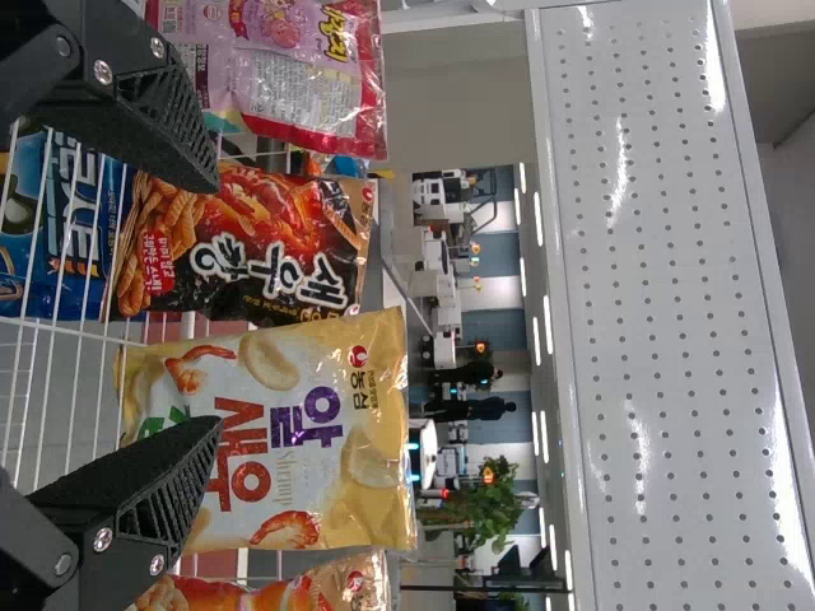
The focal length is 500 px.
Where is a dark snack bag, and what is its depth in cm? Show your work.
Location: (270, 251)
Edge pixels: (128, 236), (367, 254)
Size in the image = √((367 - 128)² + (254 - 236)²) = 240 px
Actual size ≈ 20.1 cm
Depth = focal length × actual size / size in the image = 500 × 20.1 / 240 = 41.9 cm
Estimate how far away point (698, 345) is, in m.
0.410
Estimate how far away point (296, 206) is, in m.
0.446
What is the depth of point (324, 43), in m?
0.460
